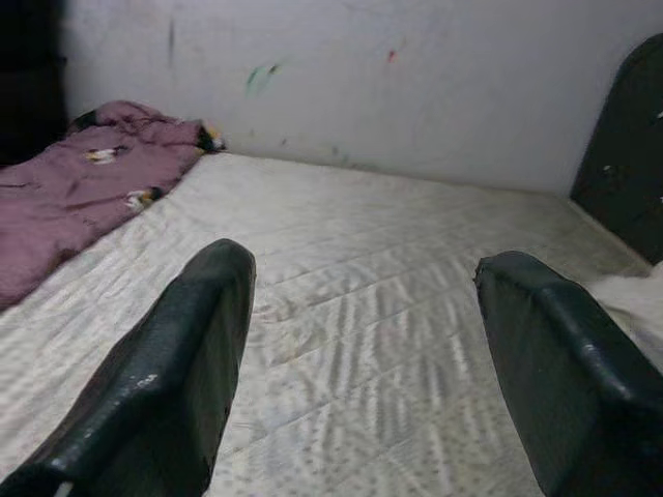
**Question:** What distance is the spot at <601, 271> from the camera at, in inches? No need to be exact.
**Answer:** 41 inches.

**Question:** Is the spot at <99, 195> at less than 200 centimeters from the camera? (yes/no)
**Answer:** Yes.

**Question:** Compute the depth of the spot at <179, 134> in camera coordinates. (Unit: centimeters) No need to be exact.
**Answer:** 143 centimeters.

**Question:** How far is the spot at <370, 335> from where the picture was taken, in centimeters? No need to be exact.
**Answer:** 72 centimeters.

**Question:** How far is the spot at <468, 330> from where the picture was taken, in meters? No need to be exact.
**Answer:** 0.77 meters.

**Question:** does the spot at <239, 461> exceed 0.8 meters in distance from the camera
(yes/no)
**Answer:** No.

